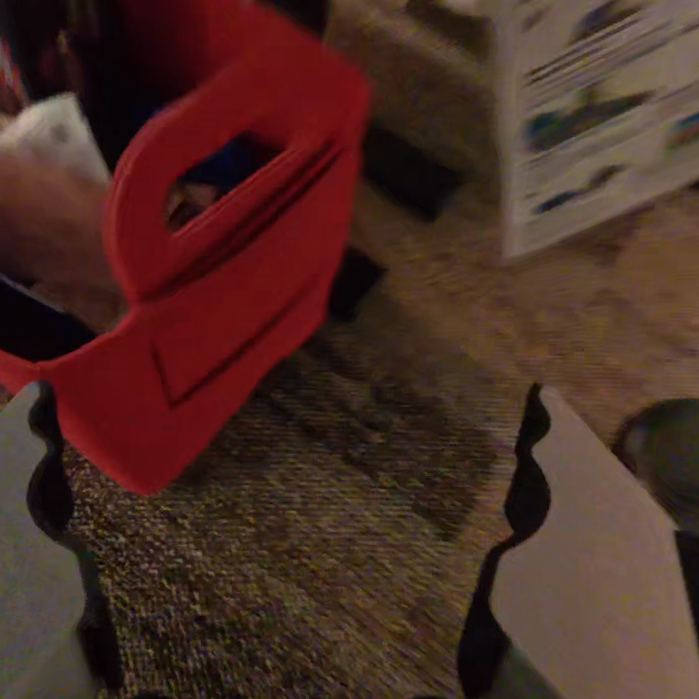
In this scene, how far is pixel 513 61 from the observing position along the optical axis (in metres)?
0.360

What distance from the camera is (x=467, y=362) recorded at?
65.9 centimetres

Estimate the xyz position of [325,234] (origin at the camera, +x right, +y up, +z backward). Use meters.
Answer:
(-0.025, 0.089, -0.468)

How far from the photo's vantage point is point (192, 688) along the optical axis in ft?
1.363

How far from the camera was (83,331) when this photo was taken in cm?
48.0

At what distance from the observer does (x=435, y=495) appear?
1.846 feet

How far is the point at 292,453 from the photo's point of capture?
55.0 cm

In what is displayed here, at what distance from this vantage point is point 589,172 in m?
0.469

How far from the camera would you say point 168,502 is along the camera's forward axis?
19.41 inches

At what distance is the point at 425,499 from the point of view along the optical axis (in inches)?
21.97
